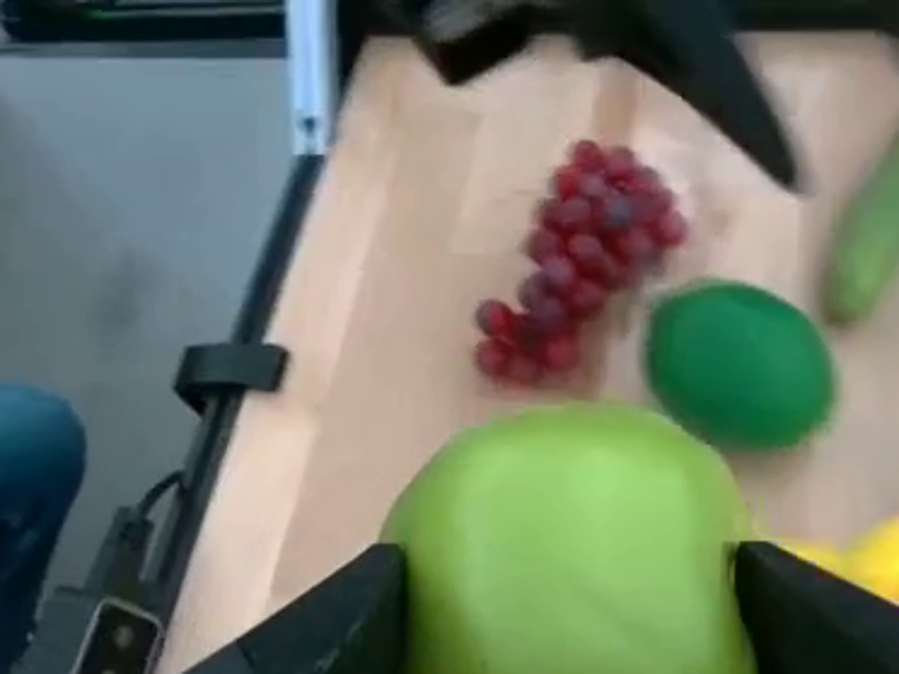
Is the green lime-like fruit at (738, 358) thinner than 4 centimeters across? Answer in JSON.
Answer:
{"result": false}
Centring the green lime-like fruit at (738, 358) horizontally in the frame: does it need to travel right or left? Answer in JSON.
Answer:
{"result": "left"}
